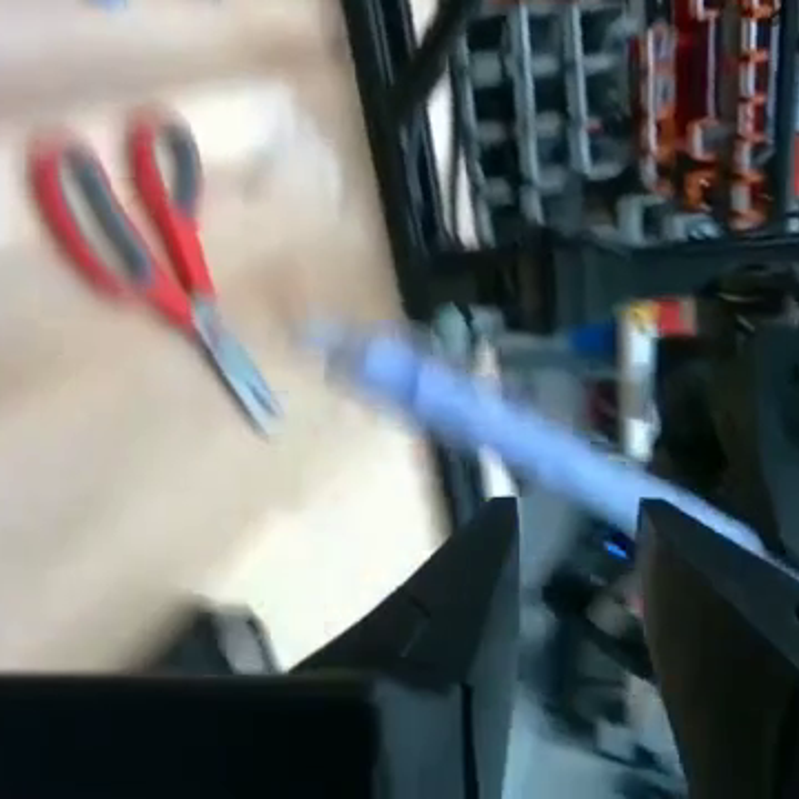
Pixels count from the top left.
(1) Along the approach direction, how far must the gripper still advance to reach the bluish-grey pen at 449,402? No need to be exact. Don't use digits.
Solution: One inch.
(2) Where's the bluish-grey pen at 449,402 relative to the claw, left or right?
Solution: Left.
